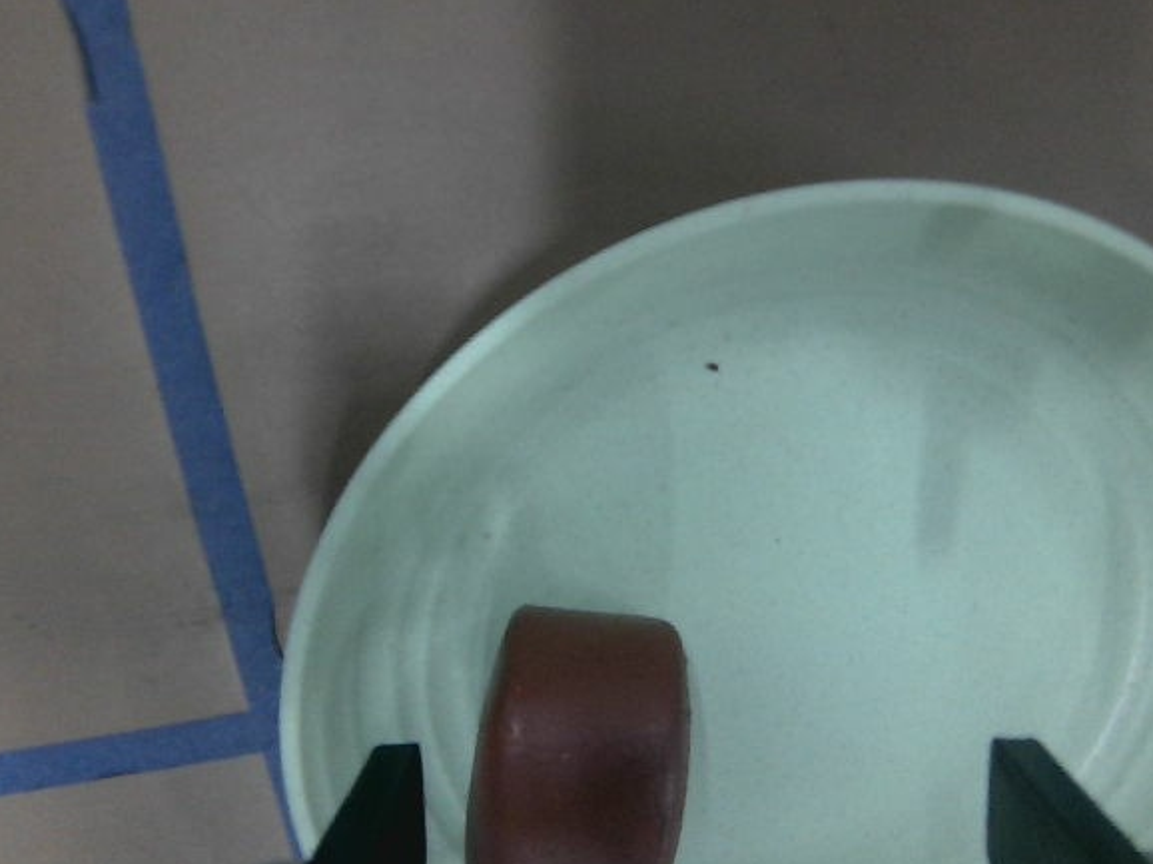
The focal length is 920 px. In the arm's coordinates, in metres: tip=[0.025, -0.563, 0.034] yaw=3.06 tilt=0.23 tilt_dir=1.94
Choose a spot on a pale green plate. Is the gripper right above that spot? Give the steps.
Pale green plate: pixel (912, 441)
Spot straight below the gripper: (699, 761)
Gap right in the picture ≈ 0.047 m
Gap up in the picture ≈ 0.046 m
Picture right, in the arm's axes = (cos(yaw), sin(yaw)) = (cos(3.06), sin(3.06)) = (-0.997, 0.082)
Picture up, in the arm's axes = (-sin(yaw), cos(yaw)) = (-0.082, -0.997)
Move = gap right × picture right + gap up × picture up = 0.047 × (-0.997, 0.082) + 0.046 × (-0.082, -0.997) = (-0.051, -0.042) m
New position = tip + move = (0.025, -0.563) + (-0.051, -0.042) = (-0.026, -0.605) m
Length of the move = √((-0.051)² + (-0.042)²) = 0.066 m
Lined up (within 0.02 m)? 0.066 ≥ 0.02, so no
